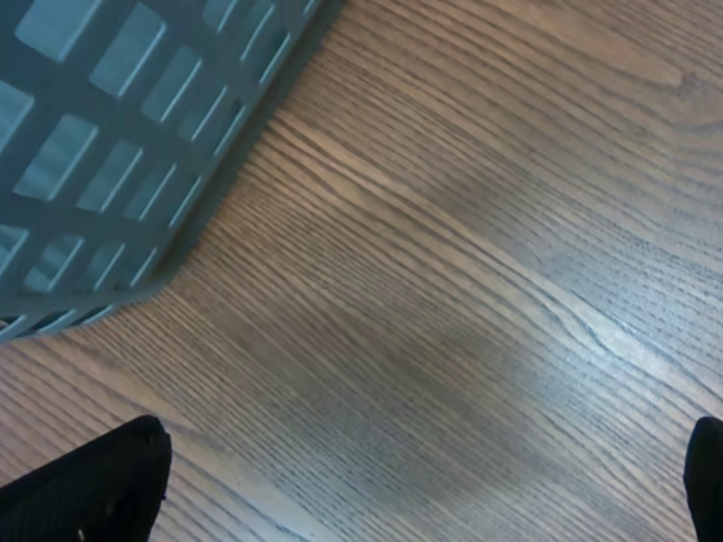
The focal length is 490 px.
<question>Is the grey plastic basket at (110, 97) left or right of the gripper, and by how much?
A. right by 89 millimetres
B. left by 89 millimetres</question>
<answer>B</answer>
<question>If we only count the gripper's forward direction, how far is the grey plastic basket from the fingertips?
A. 164 millimetres
B. 77 millimetres</question>
<answer>B</answer>
